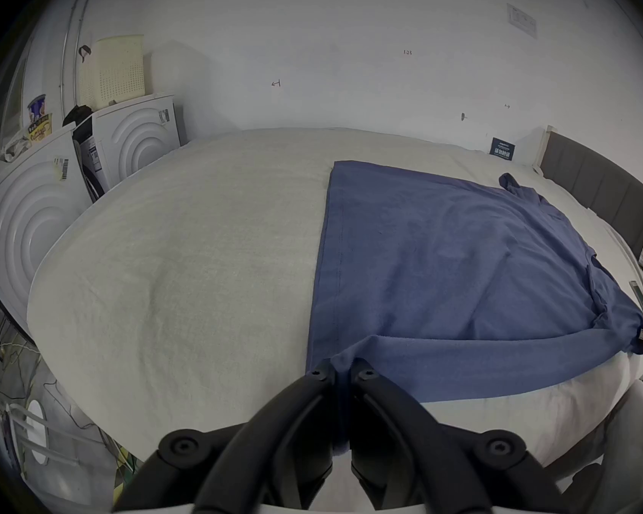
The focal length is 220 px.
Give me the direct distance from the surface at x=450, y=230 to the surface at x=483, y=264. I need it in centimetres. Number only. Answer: 6.8
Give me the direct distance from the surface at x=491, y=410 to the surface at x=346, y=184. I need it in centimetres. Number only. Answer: 35.5
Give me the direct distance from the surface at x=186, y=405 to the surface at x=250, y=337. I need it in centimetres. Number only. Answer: 8.0
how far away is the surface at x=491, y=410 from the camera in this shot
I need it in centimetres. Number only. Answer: 10.8
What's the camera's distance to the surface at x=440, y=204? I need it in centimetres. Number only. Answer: 30.2
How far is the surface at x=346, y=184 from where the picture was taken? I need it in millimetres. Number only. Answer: 345
